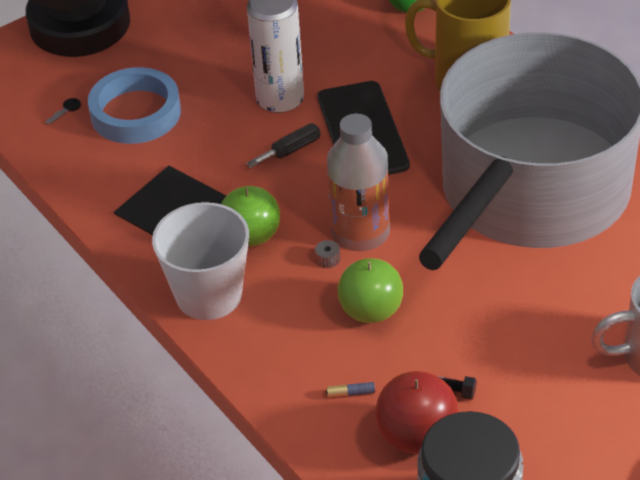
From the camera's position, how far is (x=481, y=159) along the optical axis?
1.61m

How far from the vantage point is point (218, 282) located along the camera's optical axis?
1574 millimetres

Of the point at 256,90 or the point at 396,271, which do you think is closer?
the point at 396,271

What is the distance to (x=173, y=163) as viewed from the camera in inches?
70.06

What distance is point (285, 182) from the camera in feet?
5.74

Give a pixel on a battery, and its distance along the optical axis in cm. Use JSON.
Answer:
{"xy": [350, 389], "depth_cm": 154.1}

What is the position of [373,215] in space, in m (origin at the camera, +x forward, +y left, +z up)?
(1.645, -0.052, 0.024)

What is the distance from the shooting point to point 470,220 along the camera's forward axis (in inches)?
59.83

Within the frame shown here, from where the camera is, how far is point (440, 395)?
1463 mm

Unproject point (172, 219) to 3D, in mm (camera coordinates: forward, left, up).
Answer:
(1611, 142, 20)

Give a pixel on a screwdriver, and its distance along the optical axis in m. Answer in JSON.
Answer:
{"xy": [289, 144], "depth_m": 1.766}

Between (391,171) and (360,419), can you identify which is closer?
(360,419)

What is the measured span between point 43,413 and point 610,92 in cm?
106.6

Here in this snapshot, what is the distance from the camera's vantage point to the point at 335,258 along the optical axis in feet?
5.43

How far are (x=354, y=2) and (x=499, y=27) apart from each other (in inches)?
9.97

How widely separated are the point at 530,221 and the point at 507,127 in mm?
179

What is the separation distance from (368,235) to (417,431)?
0.888 ft

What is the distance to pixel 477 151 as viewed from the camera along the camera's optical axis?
160.6cm

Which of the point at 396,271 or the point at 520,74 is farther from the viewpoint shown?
the point at 520,74
